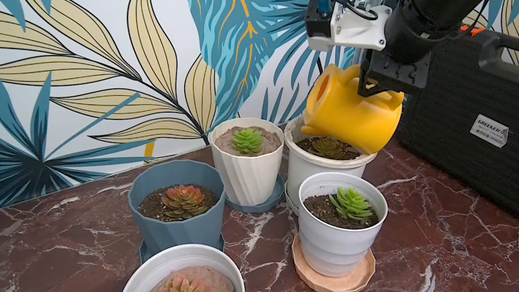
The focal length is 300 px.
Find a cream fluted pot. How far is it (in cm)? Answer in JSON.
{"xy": [245, 180], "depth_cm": 53.9}
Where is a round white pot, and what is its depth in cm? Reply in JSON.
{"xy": [316, 180], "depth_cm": 49.7}
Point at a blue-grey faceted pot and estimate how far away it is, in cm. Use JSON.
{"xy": [175, 227], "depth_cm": 38.8}
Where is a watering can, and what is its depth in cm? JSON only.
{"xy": [352, 119], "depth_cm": 44.6}
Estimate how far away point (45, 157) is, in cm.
59.0
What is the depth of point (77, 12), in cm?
51.2
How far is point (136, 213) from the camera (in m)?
0.397
